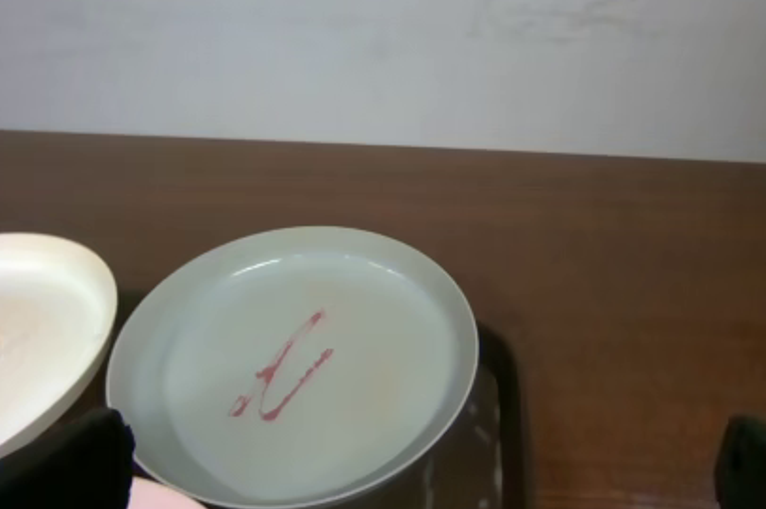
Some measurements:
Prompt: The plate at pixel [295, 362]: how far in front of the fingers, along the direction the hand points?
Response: 19.9cm.

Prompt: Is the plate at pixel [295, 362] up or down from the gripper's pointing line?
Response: Down.

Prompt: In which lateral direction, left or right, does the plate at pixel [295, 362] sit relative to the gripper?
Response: Left.

